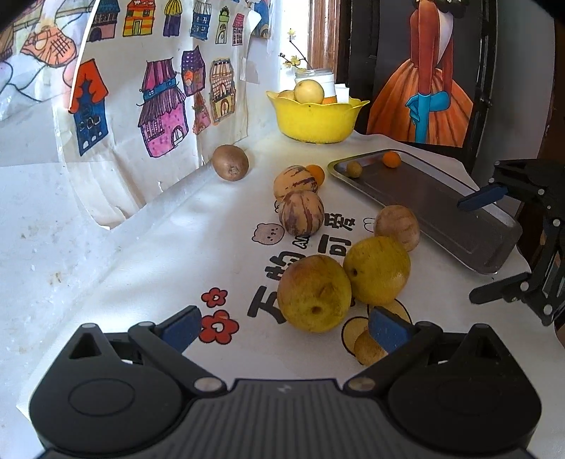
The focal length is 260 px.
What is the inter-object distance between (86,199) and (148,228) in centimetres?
10.2

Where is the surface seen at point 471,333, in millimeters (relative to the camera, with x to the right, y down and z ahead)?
(73, 34, 79)

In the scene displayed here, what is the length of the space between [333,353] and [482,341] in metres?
0.114

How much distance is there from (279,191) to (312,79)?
295 mm

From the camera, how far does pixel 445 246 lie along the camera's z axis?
25.6 cm

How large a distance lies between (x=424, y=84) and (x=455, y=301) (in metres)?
0.953

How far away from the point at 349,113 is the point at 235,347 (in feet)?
1.527

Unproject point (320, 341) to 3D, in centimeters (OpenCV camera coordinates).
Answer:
(2.6, 7.0, 18.1)

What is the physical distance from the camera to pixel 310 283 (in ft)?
0.516

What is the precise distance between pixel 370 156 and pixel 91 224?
44.1 centimetres

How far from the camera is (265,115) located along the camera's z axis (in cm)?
52.7

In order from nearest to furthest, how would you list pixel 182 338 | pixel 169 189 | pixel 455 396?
pixel 455 396
pixel 182 338
pixel 169 189

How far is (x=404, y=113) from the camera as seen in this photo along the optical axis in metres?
0.837

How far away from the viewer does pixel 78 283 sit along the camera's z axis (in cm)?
18.4

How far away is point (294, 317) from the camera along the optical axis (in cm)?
16.0

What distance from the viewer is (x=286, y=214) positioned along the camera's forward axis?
261 mm

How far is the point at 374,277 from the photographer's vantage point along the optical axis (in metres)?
0.177

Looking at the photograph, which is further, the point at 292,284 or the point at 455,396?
the point at 292,284

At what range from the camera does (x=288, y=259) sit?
249 mm

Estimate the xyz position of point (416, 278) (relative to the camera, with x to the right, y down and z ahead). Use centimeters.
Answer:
(13.0, 3.2, 23.3)

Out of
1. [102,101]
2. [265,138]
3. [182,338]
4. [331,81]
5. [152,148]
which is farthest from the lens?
[265,138]

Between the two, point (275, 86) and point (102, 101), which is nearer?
point (102, 101)

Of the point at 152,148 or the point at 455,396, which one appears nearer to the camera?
the point at 455,396
